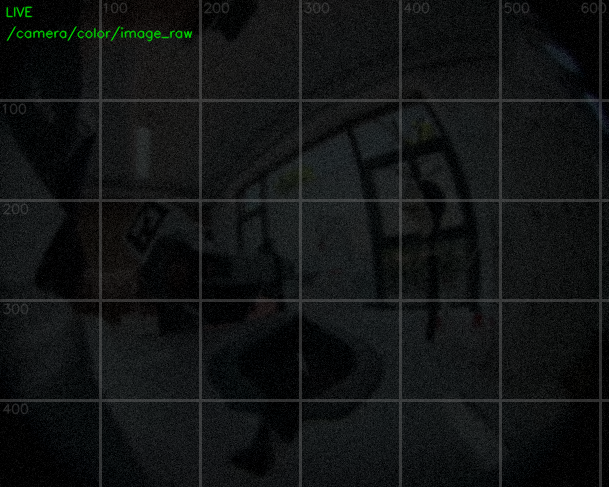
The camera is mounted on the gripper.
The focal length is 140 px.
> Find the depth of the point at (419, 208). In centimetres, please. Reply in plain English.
I'd say 54 centimetres.
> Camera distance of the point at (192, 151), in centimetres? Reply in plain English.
About 181 centimetres from the camera.
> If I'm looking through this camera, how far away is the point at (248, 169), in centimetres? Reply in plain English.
That's 227 centimetres.
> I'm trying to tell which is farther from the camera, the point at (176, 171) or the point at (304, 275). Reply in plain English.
It's the point at (176, 171).
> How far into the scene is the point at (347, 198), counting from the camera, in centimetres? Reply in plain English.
About 152 centimetres.
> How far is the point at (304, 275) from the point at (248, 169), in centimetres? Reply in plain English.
Approximately 200 centimetres.
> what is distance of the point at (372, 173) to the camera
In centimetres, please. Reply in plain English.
It's roughly 135 centimetres from the lens.
